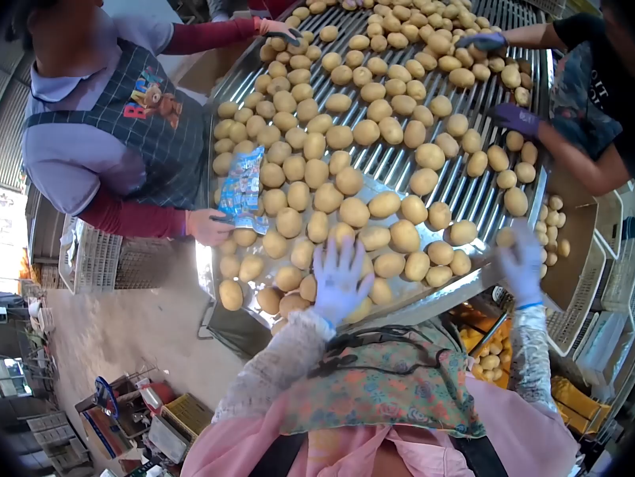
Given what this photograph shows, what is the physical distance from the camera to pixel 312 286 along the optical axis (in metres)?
0.529

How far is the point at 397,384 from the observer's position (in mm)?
248

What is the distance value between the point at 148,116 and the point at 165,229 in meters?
0.268

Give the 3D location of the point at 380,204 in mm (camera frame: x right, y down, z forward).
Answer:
(139, -74, 522)

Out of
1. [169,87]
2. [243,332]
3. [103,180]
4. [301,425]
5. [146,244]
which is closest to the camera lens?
[301,425]

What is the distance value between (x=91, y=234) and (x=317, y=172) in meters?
1.195

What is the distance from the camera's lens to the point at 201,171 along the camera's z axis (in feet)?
1.979

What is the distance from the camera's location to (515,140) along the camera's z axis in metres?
0.439

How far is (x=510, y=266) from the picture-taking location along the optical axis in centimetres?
35.7

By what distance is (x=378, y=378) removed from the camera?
0.257 metres

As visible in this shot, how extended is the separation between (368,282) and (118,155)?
56.0 centimetres

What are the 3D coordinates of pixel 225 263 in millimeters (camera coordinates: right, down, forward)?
(-236, 65, 595)

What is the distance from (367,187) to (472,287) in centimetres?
33.4

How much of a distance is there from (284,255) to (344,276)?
0.188 metres

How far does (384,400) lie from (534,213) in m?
0.542

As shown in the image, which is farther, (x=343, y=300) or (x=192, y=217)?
(x=192, y=217)

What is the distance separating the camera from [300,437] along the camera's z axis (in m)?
0.182

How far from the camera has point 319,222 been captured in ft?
1.803

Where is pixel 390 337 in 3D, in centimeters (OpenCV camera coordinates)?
(13.8, 18.8, 42.5)

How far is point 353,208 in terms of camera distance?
1.718 feet

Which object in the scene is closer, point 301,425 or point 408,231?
point 301,425

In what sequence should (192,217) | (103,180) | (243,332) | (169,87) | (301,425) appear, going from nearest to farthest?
1. (301,425)
2. (103,180)
3. (169,87)
4. (192,217)
5. (243,332)
